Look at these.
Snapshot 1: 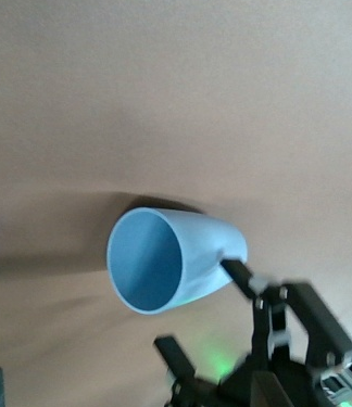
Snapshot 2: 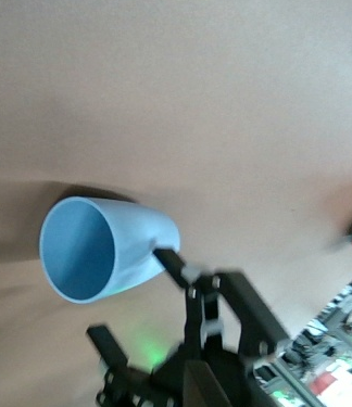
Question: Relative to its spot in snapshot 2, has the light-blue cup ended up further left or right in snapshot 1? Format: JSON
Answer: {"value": "right"}

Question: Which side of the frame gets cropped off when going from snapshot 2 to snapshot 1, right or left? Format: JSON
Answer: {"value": "right"}

